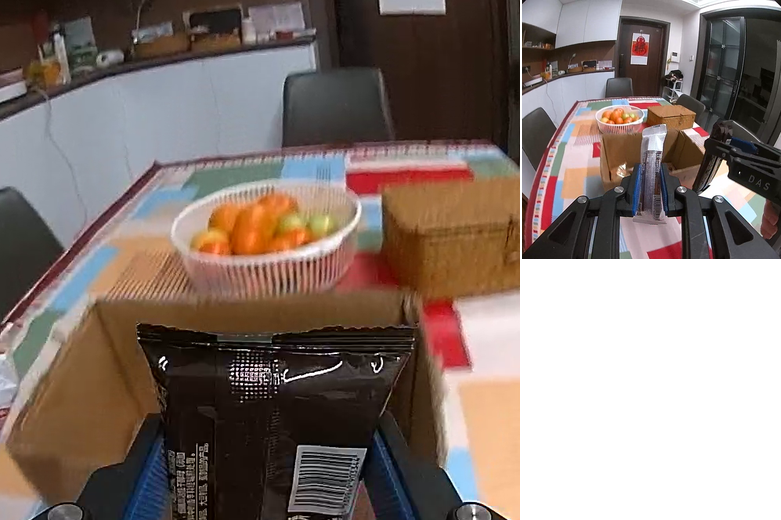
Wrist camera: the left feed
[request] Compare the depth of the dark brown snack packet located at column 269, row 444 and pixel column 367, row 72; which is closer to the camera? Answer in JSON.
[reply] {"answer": "dark brown snack packet located at column 269, row 444"}
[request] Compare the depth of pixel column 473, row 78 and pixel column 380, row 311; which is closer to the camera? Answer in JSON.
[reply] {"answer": "pixel column 380, row 311"}
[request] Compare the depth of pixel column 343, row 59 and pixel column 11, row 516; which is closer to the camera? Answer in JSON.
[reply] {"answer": "pixel column 11, row 516"}
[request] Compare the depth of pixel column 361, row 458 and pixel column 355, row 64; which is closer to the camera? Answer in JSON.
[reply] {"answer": "pixel column 361, row 458"}
